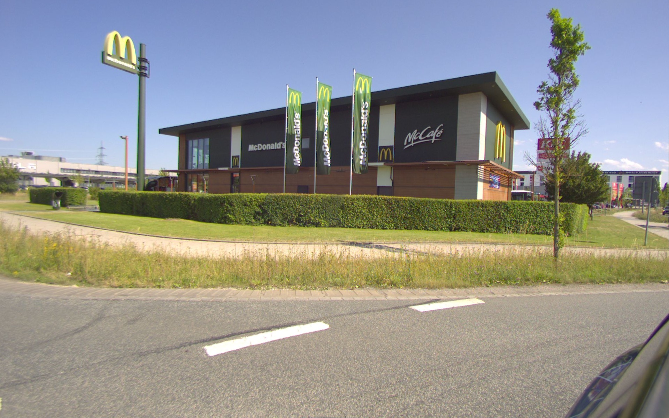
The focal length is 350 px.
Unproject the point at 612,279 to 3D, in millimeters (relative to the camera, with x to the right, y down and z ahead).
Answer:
(6012, 1525, 7355)

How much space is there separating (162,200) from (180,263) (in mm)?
14197

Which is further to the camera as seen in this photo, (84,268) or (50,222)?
(50,222)

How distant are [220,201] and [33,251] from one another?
8743mm

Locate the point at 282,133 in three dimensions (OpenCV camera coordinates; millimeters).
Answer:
(-4717, -6831, 34432)

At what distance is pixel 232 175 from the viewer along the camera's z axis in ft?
130

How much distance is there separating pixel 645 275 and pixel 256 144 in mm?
33026

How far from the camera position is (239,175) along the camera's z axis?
3821 cm

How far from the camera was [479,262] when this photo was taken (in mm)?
8187

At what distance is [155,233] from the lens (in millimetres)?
12742

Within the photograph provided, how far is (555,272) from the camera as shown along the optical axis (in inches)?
289

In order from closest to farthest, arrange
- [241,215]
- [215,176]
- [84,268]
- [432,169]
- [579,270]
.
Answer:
[84,268]
[579,270]
[241,215]
[432,169]
[215,176]

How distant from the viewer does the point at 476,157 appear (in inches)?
956

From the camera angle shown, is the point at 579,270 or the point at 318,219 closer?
the point at 579,270

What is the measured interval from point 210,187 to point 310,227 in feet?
94.7

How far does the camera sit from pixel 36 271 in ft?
24.4

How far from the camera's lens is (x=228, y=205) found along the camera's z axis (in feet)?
55.6

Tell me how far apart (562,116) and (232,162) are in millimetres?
34709

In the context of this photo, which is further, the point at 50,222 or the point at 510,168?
the point at 510,168

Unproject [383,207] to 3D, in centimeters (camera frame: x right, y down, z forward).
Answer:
(265, 12, 1703)

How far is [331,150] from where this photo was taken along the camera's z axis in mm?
26507

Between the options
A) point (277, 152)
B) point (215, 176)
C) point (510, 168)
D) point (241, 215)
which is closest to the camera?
point (241, 215)

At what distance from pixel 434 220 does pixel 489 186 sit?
10777 millimetres
